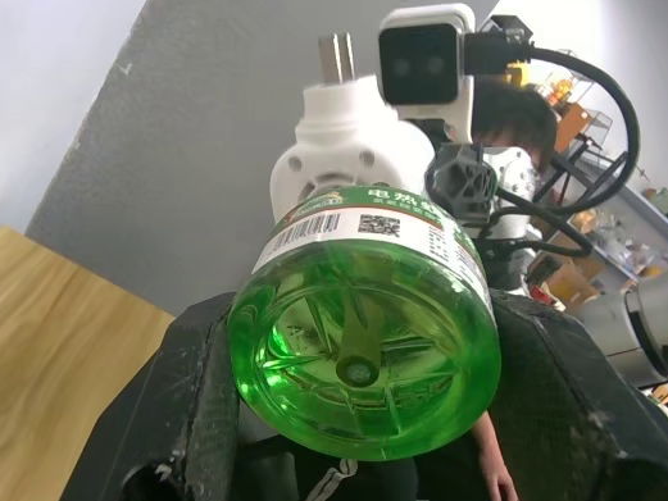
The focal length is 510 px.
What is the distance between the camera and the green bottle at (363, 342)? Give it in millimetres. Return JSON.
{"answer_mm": 88}

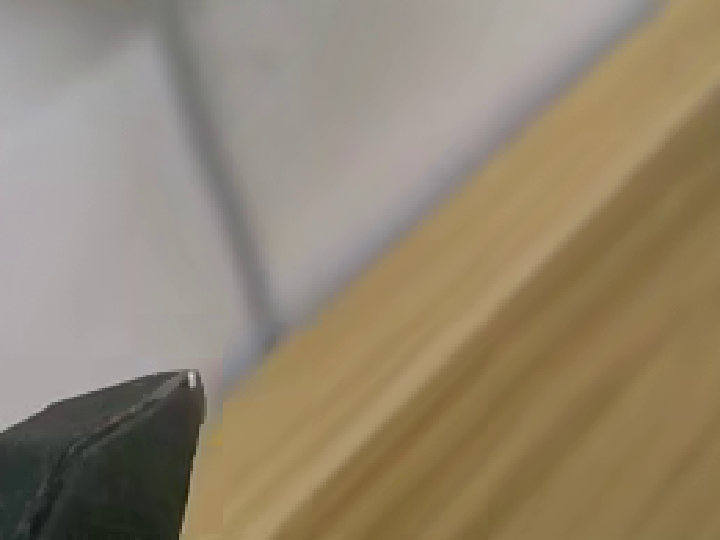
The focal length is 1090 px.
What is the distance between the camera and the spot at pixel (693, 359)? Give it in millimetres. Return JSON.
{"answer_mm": 367}

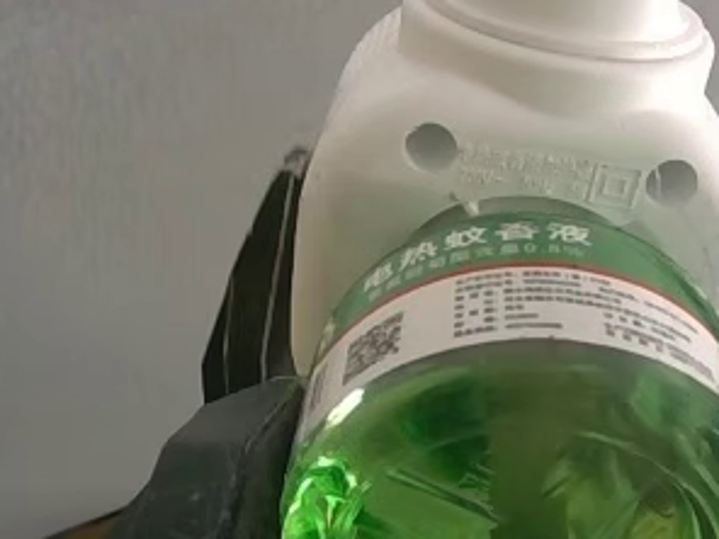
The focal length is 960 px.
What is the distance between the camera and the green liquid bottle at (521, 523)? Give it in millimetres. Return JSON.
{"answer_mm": 77}

